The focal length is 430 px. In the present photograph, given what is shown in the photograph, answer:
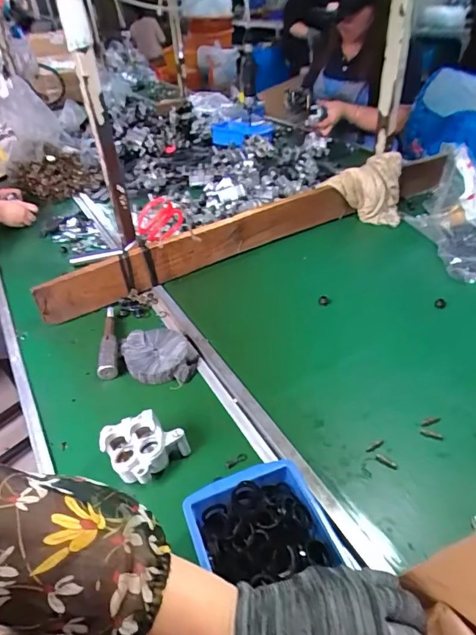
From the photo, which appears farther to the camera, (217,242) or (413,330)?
(217,242)

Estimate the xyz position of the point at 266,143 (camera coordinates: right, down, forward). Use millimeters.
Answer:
(94, -585, 1463)

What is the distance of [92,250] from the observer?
1.06m

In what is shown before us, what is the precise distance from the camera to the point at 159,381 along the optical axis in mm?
701

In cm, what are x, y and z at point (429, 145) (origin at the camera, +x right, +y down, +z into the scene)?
(80.2, -71.9, 181.6)

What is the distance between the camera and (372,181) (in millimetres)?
1018

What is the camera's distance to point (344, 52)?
5.128 ft

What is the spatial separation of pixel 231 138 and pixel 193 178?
0.39 metres

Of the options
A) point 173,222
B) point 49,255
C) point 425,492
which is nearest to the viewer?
point 425,492

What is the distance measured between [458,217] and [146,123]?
3.994 feet

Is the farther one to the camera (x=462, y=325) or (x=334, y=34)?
(x=334, y=34)

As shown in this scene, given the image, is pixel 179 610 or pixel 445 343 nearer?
pixel 179 610

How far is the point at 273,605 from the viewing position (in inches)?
11.20

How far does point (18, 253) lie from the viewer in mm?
1077

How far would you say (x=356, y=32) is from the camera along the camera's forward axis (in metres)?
1.51

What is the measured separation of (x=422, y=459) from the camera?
0.56 meters

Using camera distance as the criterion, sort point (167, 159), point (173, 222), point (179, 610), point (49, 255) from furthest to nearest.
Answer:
point (167, 159) → point (49, 255) → point (173, 222) → point (179, 610)

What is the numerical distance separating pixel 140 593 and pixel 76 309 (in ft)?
2.12

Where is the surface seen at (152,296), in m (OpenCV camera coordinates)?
(-0.172, -0.042, 0.878)

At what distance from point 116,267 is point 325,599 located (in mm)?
682

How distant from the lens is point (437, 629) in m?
0.32

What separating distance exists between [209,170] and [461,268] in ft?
2.81

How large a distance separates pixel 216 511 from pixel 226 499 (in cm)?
2.0
